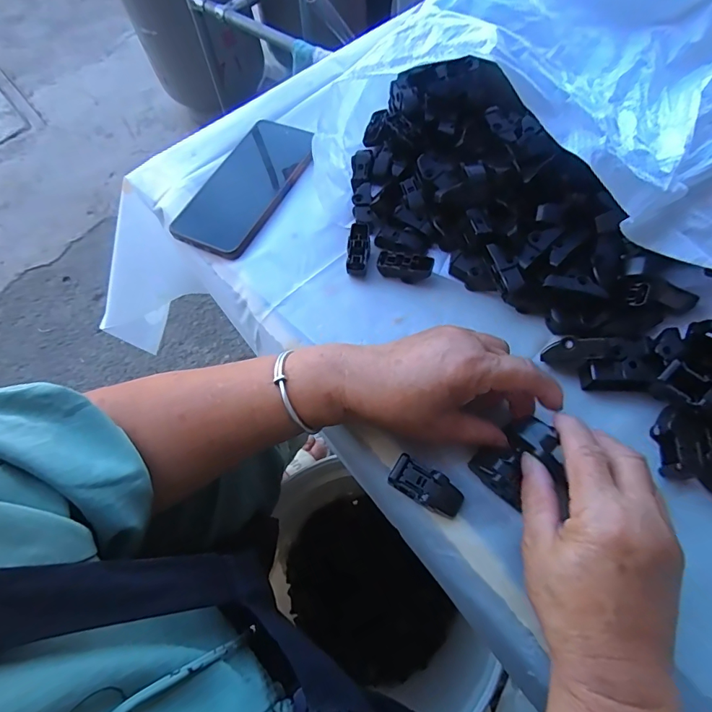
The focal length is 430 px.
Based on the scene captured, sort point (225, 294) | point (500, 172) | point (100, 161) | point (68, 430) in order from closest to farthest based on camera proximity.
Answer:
point (68, 430) → point (500, 172) → point (225, 294) → point (100, 161)

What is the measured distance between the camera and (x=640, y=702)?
0.195 metres

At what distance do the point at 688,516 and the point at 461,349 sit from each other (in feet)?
0.612

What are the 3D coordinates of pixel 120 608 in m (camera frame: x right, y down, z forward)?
(-0.115, 0.123, 0.211)

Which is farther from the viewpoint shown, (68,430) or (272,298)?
(272,298)

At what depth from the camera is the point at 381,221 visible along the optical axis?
0.392 metres

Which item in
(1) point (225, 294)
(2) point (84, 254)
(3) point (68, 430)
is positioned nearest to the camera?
(3) point (68, 430)

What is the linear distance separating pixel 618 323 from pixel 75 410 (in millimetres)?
376

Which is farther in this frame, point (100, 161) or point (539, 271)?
point (100, 161)

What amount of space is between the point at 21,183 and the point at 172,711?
1557mm

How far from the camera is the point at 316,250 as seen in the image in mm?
395

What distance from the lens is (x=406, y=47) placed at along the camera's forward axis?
0.932ft

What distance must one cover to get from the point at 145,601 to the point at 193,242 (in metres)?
0.296

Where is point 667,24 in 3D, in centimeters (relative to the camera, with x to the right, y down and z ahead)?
(21.8, -23.2, 30.4)

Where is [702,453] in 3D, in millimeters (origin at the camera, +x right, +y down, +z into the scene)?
(222, 62, 278)

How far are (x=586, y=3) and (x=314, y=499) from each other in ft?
1.952

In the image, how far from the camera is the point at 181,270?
1.750 ft

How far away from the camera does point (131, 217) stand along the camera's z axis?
0.485m

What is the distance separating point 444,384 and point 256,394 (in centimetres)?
12.0

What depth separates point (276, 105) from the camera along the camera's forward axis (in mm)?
484

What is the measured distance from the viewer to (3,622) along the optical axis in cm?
17.1

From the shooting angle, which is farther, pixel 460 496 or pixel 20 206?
pixel 20 206

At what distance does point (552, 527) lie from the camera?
240mm
